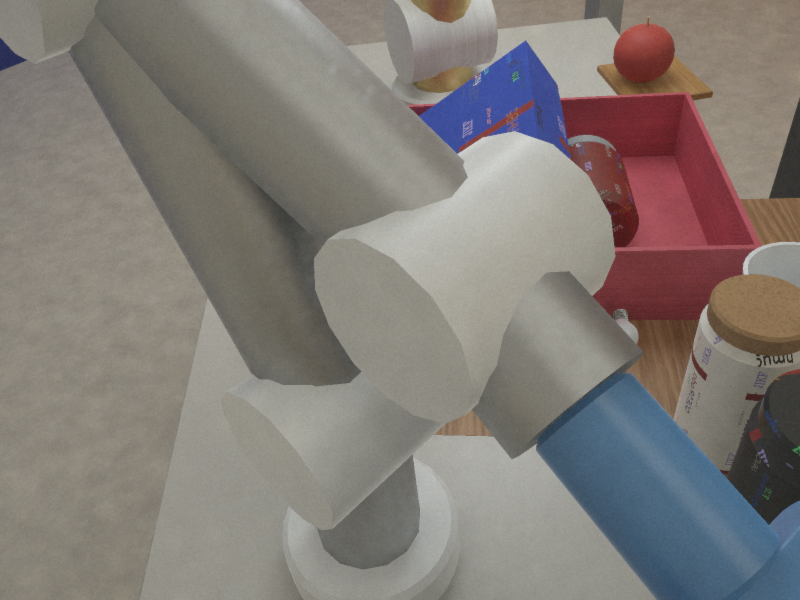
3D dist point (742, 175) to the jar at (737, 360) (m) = 2.016
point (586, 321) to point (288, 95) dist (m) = 0.134
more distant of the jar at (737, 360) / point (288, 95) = jar at (737, 360)
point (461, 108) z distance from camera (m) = 0.682
